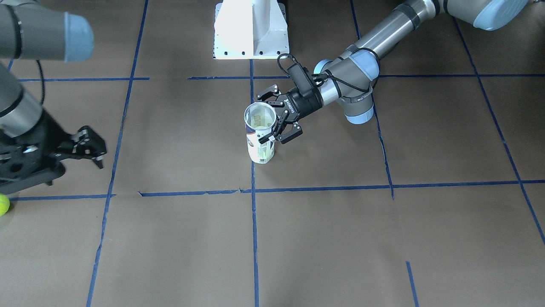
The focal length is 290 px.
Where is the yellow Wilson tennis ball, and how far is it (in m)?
(258, 119), 0.759 m
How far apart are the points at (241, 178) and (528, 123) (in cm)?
95.4
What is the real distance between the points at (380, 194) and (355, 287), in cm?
26.4
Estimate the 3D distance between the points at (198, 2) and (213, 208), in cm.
80.6
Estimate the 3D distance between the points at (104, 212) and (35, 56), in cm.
46.5
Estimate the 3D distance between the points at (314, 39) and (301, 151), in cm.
46.0
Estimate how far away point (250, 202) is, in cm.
81.8
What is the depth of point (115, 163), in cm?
84.8
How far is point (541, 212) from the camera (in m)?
0.845
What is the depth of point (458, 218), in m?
0.830
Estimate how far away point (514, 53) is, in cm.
110.2
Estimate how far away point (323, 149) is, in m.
0.897
